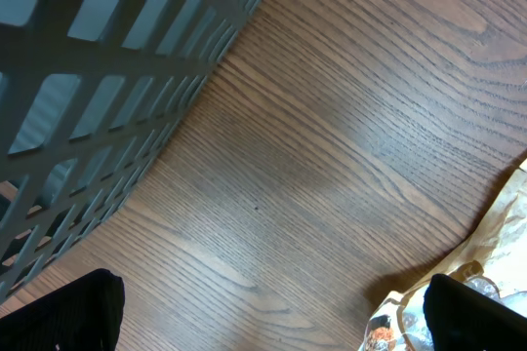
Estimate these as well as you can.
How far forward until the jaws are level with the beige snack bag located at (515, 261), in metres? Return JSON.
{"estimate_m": 0.110}
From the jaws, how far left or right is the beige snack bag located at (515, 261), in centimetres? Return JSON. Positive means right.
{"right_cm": 18.2}
